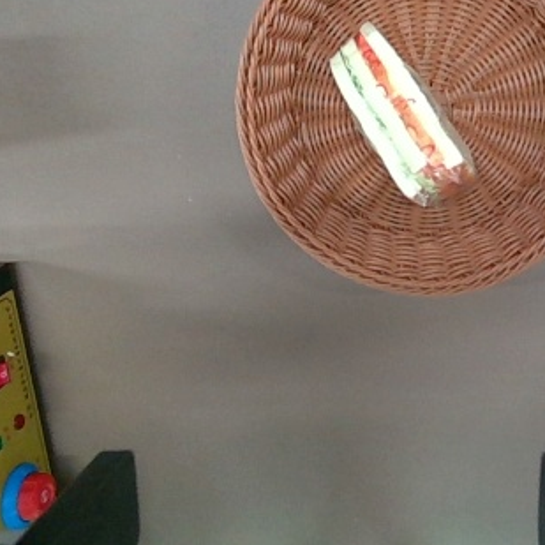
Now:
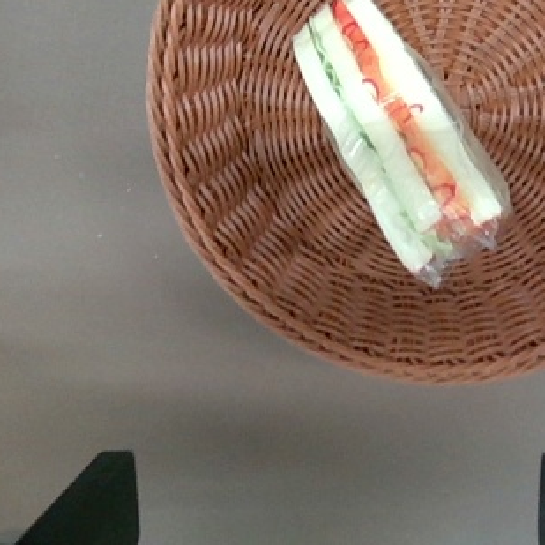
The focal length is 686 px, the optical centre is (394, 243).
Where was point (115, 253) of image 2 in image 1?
[200, 212]
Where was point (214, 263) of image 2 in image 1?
[276, 210]
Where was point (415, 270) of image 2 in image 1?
[411, 196]
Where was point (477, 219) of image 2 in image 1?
[448, 165]
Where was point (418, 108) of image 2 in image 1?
[412, 101]
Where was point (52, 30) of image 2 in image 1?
[164, 57]
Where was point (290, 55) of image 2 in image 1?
[327, 71]
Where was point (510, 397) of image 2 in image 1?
[481, 316]
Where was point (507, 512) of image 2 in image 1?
[482, 406]
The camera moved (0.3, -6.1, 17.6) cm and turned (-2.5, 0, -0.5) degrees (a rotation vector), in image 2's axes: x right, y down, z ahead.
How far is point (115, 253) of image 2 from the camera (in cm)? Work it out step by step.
Same point in image 1: (200, 212)
Lens distortion: small
Without the rotation = (200, 212) rotated by (2.5, 0, 0.5) degrees = (200, 180)
Shift in x = 200 - 115 = 85 px
Pixels from centre = 200 - 394 = -194 px
Depth = (focal length * move right - pixels from centre * move ahead) / shift = (686 * 0.3 - (-194) * 17.6) / 85 = (205.8 - (-3414.4)) / 85 = 3620.2 / 85 = 42.6 cm
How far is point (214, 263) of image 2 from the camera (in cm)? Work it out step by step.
Same point in image 1: (276, 210)
Lens distortion: small
Without the rotation = (276, 210) rotated by (2.5, 0, 0.5) degrees = (276, 179)
Shift in y = 179 - 263 = -84 px
Pixels from centre = 179 - 243 = -64 px
Depth = (focal length * move down - pixels from centre * move ahead) / shift = (686 * (-6.1) - (-64) * 17.6) / (-84) = (-4184.6 - (-1126.4)) / (-84) = -3058.2 / (-84) = 36.4 cm
